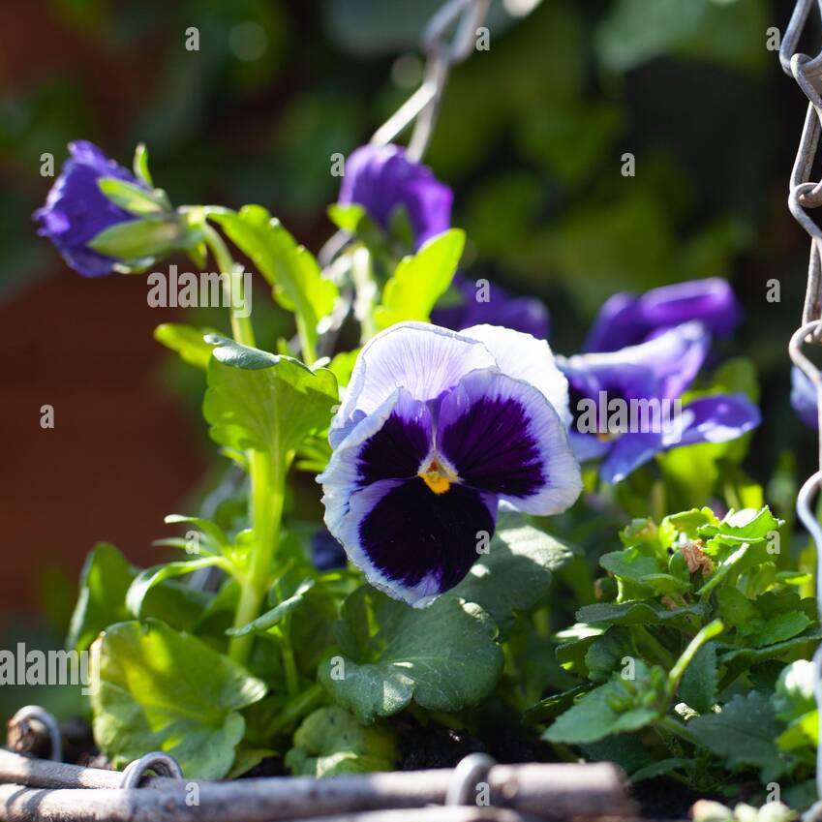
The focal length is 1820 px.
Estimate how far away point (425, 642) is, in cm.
38.8
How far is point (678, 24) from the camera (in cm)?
71.5
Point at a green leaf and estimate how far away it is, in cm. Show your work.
Pixel: (411, 656)
Opposite edges: (323, 660), (502, 650)
Span in pixels = sqrt((502 - 323)^2 + (660 - 650)^2) = 179 px
Physical span ≈ 3.7 cm
Depth = focal length * physical span / span in pixels = 1820 * 3.7 / 179 = 37.6 cm
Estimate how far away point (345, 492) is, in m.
0.363
